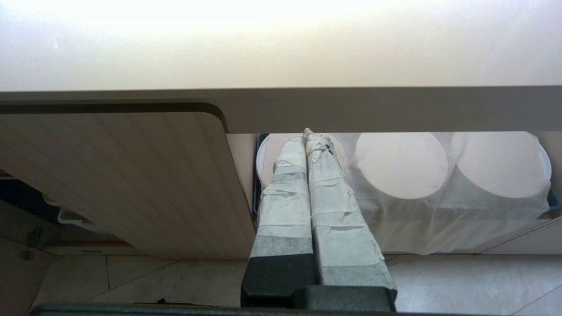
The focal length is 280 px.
[request] Are the camera and pixel (115, 237) separated by more than 200 centimeters? (yes/no)
[reply] No.
[request] Pixel (363, 127) and the cabinet door at (122, 176): which of them is farther from the lens?
[reply] The cabinet door at (122, 176).
[request] Range to pixel (479, 254)? In cm, please.
[reply] Approximately 106.2 centimeters.
[request] What depth would a depth sensor at the camera report for pixel (69, 134)? In cm, please.
[reply] Approximately 39.1 centimeters.
[request] Please tell me whether pixel (221, 248) or pixel (451, 170) is farther from the camera.
[reply] Pixel (221, 248).
[request] dist pixel (479, 254) to the cabinet door at (122, 176)? In cm, please.
[reply] Approximately 123.2 centimeters.
